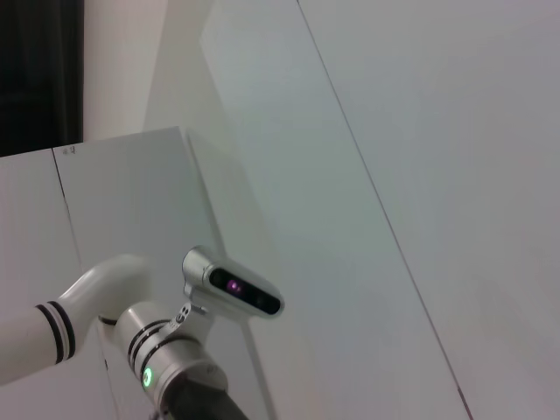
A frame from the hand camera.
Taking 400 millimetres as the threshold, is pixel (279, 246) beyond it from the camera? Yes.
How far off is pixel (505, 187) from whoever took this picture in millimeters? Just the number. 525
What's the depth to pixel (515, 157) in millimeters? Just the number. 507
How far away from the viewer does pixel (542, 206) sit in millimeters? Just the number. 493
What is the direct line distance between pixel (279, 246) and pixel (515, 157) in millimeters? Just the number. 575
